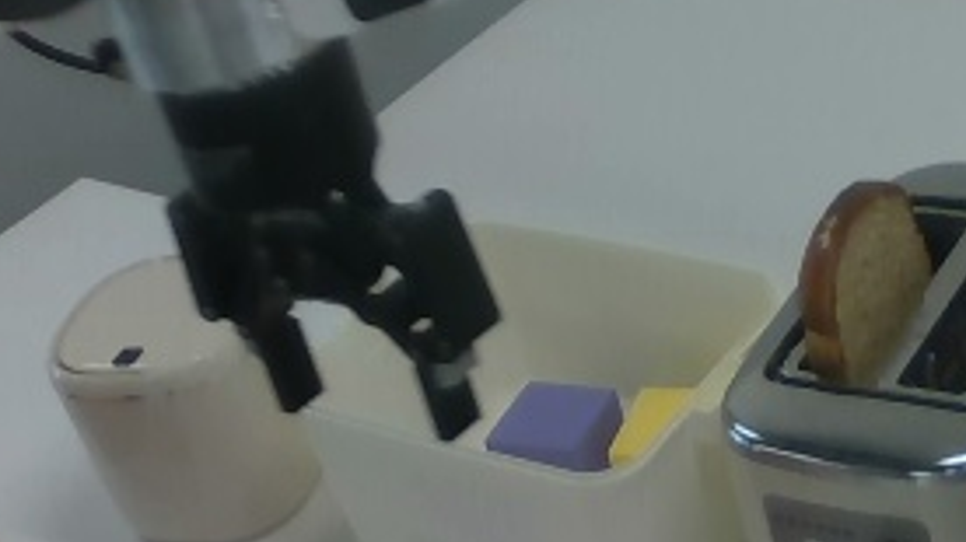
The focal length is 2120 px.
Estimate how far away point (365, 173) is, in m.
0.802
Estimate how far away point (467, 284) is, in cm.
80.7
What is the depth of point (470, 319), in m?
0.806
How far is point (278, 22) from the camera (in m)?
0.755
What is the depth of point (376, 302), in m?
0.811
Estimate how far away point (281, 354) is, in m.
0.886
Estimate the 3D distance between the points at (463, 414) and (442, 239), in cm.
7.8
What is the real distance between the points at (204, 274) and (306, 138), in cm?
11.7
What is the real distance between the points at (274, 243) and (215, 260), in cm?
5.5
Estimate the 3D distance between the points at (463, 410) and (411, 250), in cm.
7.9
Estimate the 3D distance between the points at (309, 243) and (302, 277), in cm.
2.7
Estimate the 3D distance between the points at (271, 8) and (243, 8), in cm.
1.0
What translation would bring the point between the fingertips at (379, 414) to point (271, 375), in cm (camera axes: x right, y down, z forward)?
-4.6, -1.5, 1.1
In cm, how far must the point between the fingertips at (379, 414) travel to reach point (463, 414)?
5.8
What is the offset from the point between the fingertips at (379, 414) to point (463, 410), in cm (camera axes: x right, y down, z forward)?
3.8, -0.4, -4.4
